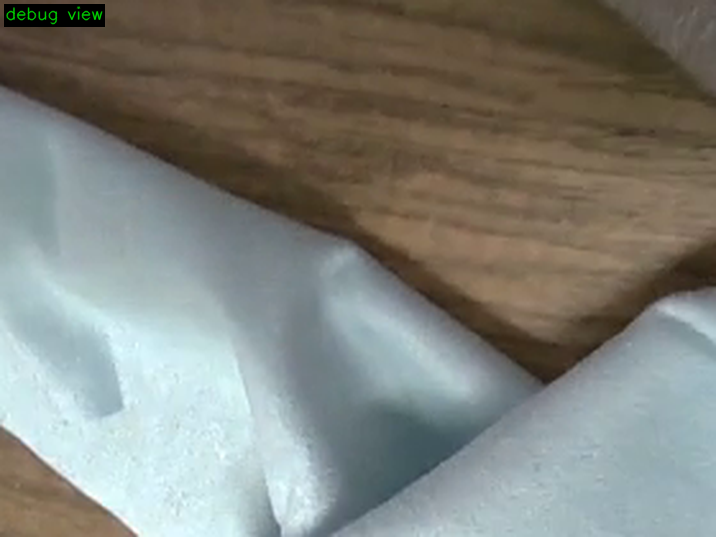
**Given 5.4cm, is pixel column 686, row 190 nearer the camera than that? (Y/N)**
N.

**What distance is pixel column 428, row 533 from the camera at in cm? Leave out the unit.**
13.9

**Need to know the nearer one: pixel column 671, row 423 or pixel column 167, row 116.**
pixel column 671, row 423

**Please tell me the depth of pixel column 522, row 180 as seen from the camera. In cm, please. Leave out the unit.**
14.0

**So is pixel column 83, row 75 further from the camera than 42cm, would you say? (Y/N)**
N.

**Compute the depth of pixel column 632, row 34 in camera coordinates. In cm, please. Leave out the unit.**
12.8

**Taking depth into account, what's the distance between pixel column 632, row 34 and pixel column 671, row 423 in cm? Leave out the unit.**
5.1

